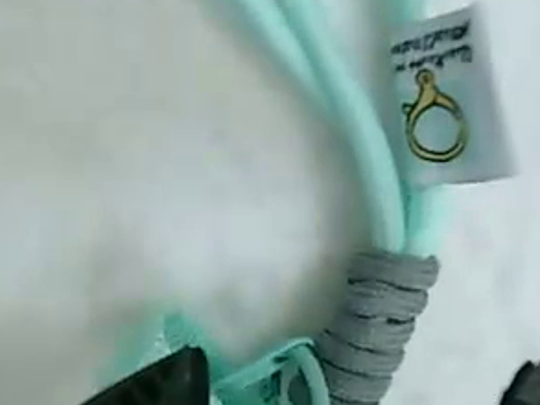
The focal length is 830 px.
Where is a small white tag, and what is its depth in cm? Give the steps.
Pixel: (450, 115)
Edge pixels: (428, 20), (462, 180)
Apparent span = √((462 - 428)² + (180 - 20)²) = 164 px
Actual span ≈ 3.0 cm
Depth = focal length × actual span / apparent span = 830 × 3.0 / 164 = 15.2 cm
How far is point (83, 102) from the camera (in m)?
0.165
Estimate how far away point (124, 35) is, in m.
0.162
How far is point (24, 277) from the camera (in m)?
0.174
